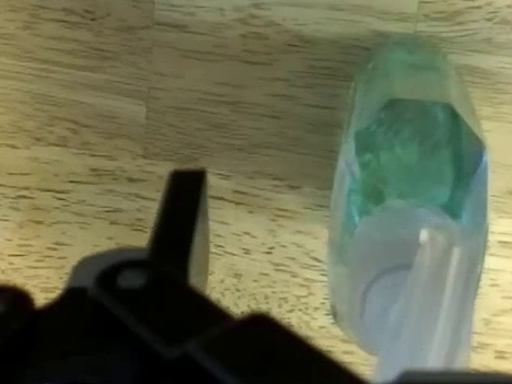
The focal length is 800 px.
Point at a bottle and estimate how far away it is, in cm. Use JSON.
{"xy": [412, 161], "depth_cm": 18.5}
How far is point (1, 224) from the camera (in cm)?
33.6
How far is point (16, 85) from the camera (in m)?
0.319
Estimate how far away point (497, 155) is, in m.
0.300
